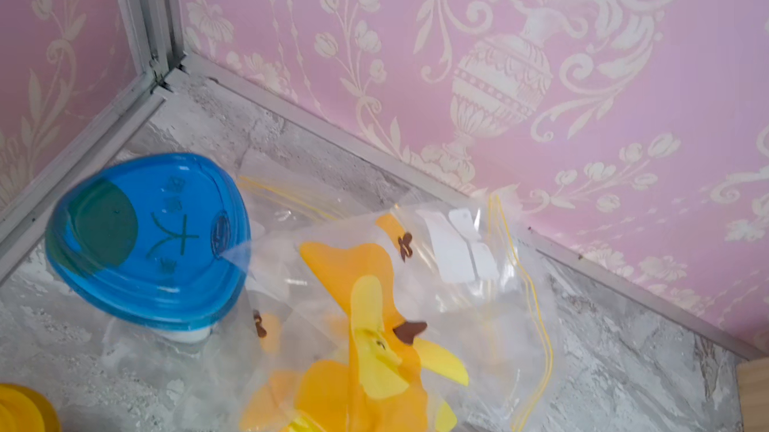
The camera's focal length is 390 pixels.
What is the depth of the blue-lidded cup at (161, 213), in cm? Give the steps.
True size ≈ 8.9 cm
Edge pixels: (119, 318), (186, 153)
Apparent size = √((186 − 119)² + (318 − 153)²) = 178 px
Distance = focal length × true size ÷ apparent size = 390 × 8.9 ÷ 178 = 19.5 cm
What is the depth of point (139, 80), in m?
0.403
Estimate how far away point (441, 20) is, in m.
0.319
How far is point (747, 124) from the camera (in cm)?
30.8
